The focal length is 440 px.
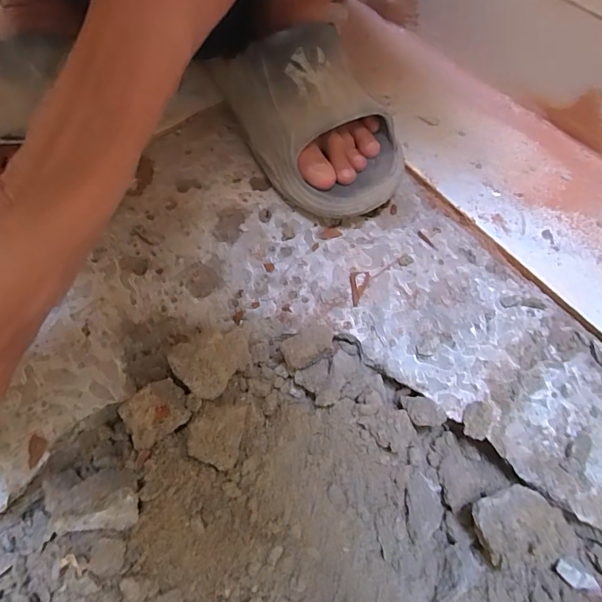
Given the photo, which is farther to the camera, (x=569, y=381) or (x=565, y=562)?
(x=569, y=381)

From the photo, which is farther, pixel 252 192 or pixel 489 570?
pixel 252 192

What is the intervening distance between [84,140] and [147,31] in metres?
0.061

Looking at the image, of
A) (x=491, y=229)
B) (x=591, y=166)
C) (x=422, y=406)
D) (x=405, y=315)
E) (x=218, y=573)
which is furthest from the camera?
(x=591, y=166)

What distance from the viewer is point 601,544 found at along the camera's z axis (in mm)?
289

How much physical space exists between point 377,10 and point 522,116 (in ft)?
0.717

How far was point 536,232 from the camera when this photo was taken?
39.1 centimetres

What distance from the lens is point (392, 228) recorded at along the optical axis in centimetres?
39.4

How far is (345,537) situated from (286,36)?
38.3cm

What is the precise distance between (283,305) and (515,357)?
0.610ft

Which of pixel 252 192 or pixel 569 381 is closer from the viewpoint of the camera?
pixel 569 381

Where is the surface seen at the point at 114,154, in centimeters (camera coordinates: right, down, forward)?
(-8.6, -6.7, 20.2)

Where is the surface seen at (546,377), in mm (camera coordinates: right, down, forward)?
(188, 58, 336)

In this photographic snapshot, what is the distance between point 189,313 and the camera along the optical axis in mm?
346

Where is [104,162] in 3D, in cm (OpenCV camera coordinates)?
(-8.9, -6.3, 20.0)

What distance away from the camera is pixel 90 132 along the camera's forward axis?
0.663 feet

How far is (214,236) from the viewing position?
1.253 feet

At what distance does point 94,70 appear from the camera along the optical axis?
20.7cm

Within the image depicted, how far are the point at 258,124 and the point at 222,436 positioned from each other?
0.264 metres

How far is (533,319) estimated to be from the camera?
357 mm

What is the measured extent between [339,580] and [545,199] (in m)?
0.365

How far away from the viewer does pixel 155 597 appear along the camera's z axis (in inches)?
11.06

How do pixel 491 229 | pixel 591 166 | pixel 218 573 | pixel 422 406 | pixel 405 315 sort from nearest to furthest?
1. pixel 218 573
2. pixel 422 406
3. pixel 405 315
4. pixel 491 229
5. pixel 591 166
